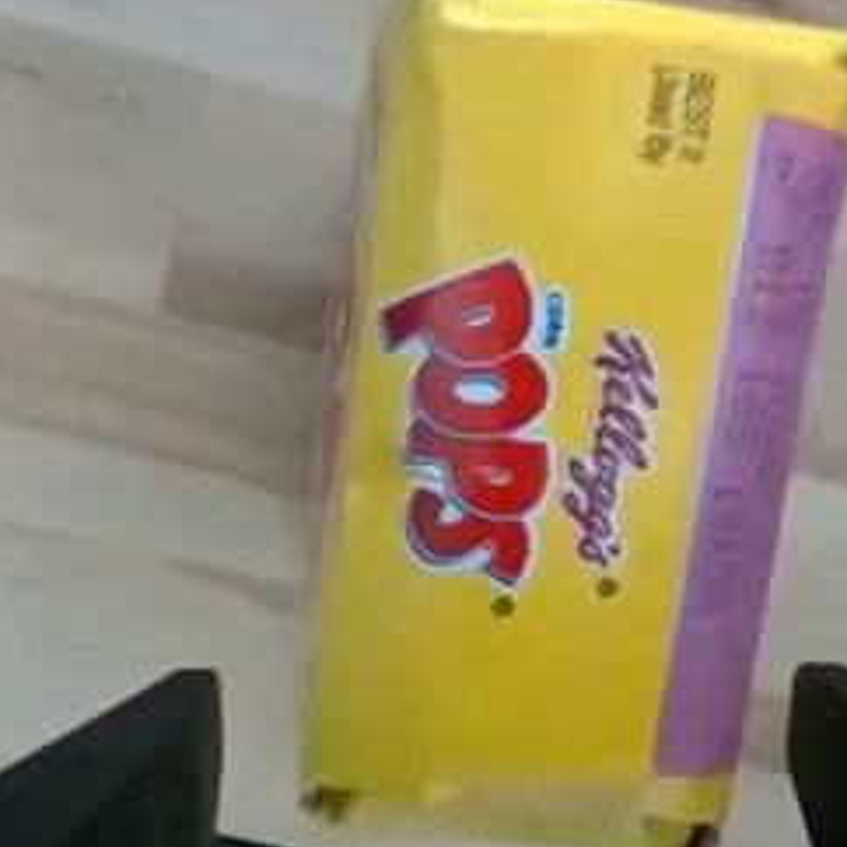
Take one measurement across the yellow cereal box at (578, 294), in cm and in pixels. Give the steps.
True span: about 7.0 cm
Endpoints: (482, 831), (631, 1)
Span in pixels = sqrt((631 - 482)^2 + (831 - 1)^2) = 843 px
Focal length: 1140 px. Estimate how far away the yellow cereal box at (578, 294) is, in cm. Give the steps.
Depth = focal length * true span / span in pixels = 1140 * 7.0 / 843 = 9.5 cm
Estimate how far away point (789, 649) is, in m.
0.232
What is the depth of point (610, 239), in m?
0.092
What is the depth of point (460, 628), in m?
0.097
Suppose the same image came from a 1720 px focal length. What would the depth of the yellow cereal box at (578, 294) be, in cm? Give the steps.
Depth = focal length * true span / span in pixels = 1720 * 7.0 / 843 = 14.3 cm
